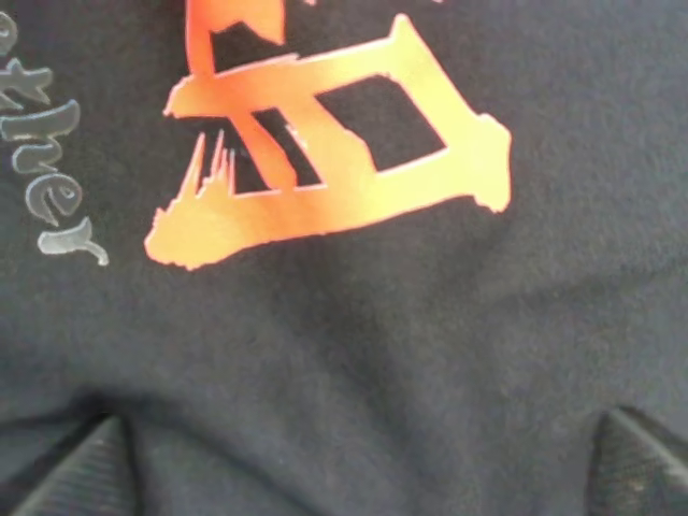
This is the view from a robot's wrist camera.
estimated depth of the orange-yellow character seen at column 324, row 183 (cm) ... 10.6
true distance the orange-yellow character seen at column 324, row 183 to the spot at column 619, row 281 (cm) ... 5.4
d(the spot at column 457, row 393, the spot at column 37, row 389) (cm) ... 7.5
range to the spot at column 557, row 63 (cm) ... 10.2
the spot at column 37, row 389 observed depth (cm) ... 11.6
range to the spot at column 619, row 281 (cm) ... 11.3
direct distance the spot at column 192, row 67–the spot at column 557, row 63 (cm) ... 5.7
